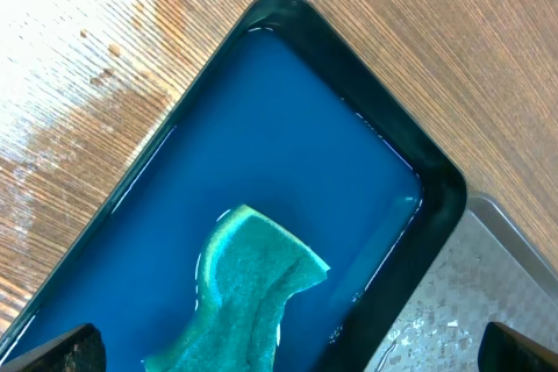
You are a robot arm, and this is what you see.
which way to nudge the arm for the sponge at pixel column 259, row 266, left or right left
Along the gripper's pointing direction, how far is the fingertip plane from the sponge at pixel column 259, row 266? 10.6 cm
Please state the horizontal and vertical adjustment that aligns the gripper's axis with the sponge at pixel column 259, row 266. 1.8 cm left and 5.0 cm down
